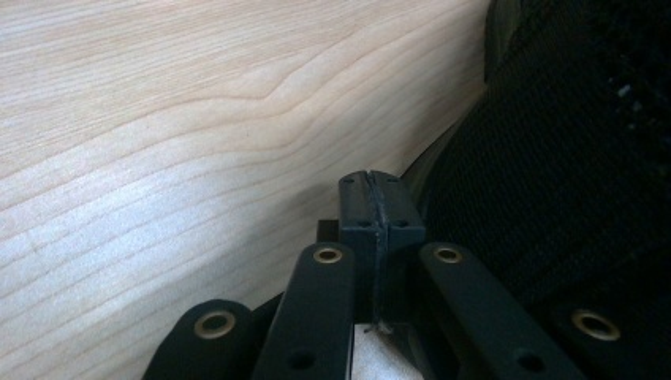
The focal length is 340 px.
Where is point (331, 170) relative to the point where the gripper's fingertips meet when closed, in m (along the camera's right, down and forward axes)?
(-0.011, -0.016, 0.025)

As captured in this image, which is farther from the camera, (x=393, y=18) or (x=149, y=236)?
(x=393, y=18)

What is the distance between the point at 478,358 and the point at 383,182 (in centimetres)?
6.0

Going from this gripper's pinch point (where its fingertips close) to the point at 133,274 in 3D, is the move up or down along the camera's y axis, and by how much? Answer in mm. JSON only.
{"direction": "down", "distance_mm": 20}

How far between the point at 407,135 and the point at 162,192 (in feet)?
0.333

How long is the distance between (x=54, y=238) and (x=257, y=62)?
101mm

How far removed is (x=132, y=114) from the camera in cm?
13.3

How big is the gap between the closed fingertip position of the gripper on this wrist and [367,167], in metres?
0.034

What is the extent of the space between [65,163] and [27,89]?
37 millimetres

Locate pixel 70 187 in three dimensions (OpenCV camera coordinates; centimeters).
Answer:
(-9.3, -0.1, 11.9)

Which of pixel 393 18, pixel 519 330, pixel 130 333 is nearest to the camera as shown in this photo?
pixel 519 330

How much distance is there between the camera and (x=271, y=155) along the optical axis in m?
0.136

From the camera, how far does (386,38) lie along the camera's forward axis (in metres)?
0.171

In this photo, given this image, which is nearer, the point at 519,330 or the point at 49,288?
the point at 519,330

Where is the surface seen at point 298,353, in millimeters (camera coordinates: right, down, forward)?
(-6, 24, 51)

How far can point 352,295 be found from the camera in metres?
0.064

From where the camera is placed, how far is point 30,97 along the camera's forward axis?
0.423 ft

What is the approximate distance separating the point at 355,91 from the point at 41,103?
0.123 meters

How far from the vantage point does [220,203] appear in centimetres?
12.6

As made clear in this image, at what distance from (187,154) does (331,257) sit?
82mm

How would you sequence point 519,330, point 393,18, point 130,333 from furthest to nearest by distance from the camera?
point 393,18 > point 130,333 > point 519,330

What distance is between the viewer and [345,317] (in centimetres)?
5.8

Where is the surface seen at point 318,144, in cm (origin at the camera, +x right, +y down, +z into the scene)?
(-0.7, -1.9, 14.2)

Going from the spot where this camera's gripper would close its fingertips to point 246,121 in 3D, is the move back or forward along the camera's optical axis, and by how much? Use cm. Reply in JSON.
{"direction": "forward", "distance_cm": 2.7}

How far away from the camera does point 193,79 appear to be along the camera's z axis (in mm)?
144

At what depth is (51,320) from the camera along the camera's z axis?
103 mm
